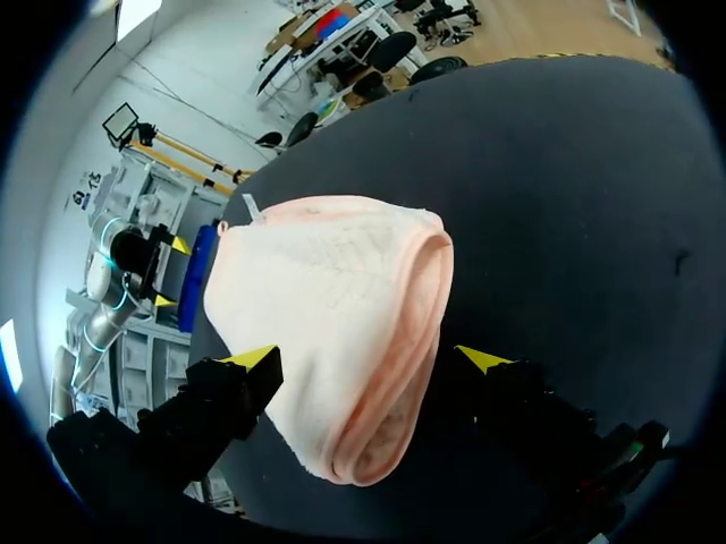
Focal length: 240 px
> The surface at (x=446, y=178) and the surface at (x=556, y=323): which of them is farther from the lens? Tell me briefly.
The surface at (x=446, y=178) lies farther out.
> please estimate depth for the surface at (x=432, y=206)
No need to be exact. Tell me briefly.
Its depth is about 16 cm.
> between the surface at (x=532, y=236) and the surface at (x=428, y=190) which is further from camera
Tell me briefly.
It would be the surface at (x=428, y=190).
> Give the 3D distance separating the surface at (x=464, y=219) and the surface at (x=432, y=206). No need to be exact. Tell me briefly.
About 3 cm.
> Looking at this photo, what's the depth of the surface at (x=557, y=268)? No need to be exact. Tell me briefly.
9 cm.
